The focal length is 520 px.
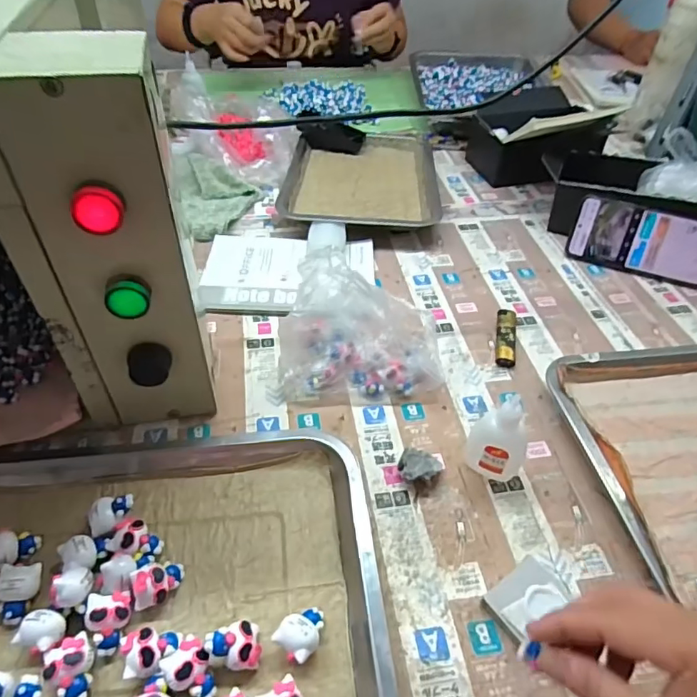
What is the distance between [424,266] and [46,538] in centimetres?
46.6

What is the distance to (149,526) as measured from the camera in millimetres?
378

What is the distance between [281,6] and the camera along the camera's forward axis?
39.39 inches

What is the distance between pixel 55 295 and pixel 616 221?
1.962 feet

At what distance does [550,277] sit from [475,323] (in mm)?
135

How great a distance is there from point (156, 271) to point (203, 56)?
0.935m

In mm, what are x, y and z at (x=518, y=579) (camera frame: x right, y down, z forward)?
(118, 161, 360)

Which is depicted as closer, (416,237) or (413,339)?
(413,339)

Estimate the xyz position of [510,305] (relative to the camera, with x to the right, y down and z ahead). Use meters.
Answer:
(0.182, -0.049, 0.581)

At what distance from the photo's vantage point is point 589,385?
1.616ft

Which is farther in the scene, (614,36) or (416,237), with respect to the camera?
(614,36)

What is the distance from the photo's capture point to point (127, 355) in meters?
0.392

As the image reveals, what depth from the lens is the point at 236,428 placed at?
1.474 feet

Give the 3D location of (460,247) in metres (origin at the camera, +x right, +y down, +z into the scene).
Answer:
(0.142, -0.129, 0.658)

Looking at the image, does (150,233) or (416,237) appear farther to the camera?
(416,237)

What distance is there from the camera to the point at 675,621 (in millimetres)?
236

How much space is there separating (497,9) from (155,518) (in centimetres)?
190.5

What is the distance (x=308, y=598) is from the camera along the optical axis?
13.73 inches

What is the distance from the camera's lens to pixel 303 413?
46.3 centimetres

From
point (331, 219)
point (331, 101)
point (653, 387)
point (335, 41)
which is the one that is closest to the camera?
point (653, 387)

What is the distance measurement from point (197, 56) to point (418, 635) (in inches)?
45.06

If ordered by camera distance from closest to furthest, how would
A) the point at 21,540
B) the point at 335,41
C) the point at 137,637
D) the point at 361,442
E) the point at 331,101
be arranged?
the point at 137,637
the point at 21,540
the point at 361,442
the point at 331,101
the point at 335,41

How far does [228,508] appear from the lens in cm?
39.4
